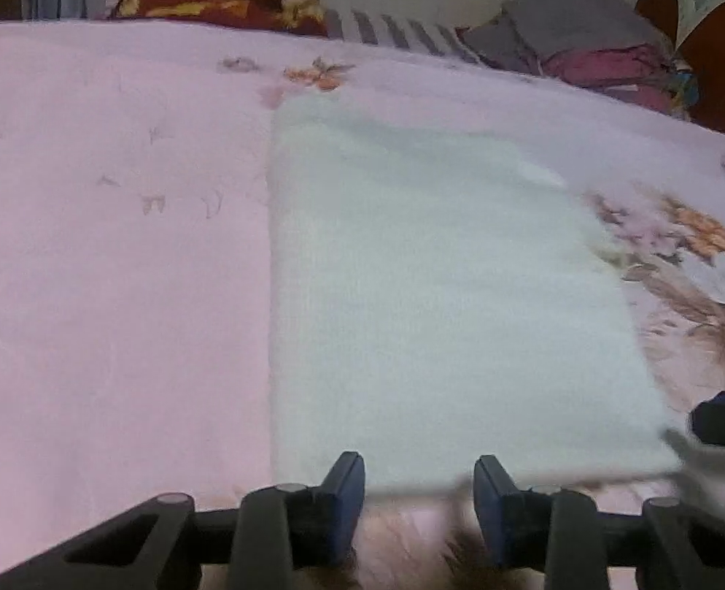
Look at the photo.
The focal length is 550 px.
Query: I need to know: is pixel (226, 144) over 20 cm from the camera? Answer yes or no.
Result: yes
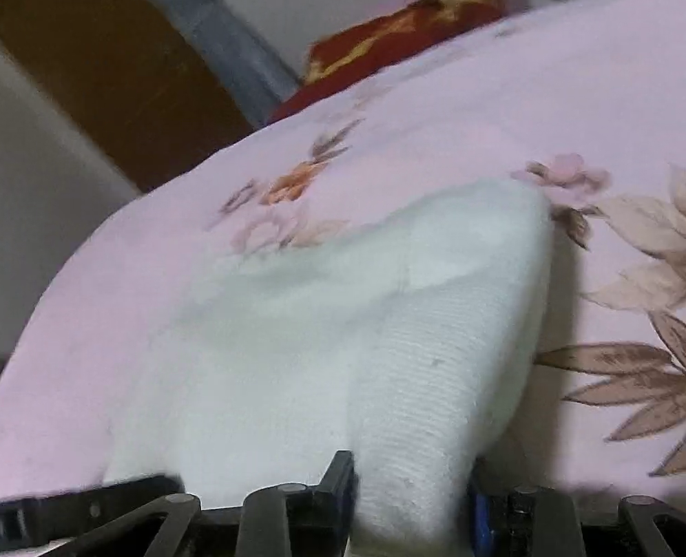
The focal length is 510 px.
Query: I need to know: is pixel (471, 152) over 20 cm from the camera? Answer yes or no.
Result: yes
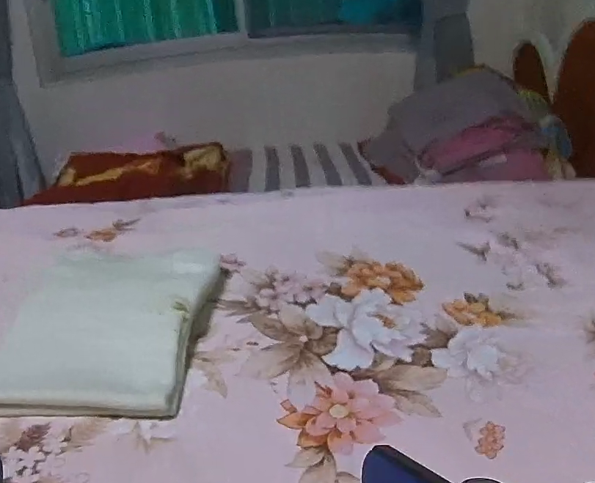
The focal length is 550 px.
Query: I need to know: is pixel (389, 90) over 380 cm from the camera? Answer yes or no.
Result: no
